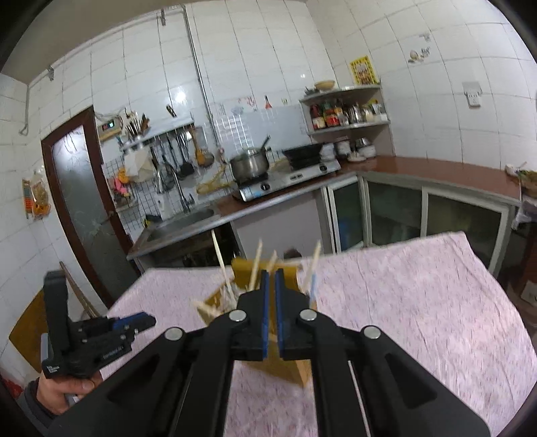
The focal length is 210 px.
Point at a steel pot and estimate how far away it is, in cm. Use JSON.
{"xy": [250, 165], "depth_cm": 124.6}
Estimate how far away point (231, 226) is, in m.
1.122
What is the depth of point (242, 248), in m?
1.181
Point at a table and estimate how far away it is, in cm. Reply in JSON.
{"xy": [403, 303], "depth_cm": 30.7}
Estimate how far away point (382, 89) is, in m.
1.317
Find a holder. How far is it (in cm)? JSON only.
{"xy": [285, 366], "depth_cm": 21.9}
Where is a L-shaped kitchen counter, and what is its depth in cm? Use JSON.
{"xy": [420, 168], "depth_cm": 102.0}
